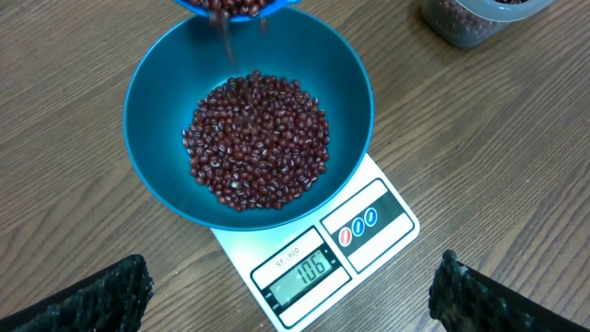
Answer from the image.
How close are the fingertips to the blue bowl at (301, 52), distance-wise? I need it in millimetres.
202 millimetres.

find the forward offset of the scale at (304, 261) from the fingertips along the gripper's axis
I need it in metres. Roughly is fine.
0.12 metres.

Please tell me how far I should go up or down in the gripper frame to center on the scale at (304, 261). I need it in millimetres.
111 millimetres down.

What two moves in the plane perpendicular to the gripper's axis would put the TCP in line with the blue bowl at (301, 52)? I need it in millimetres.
5 millimetres right, 48 millimetres up.

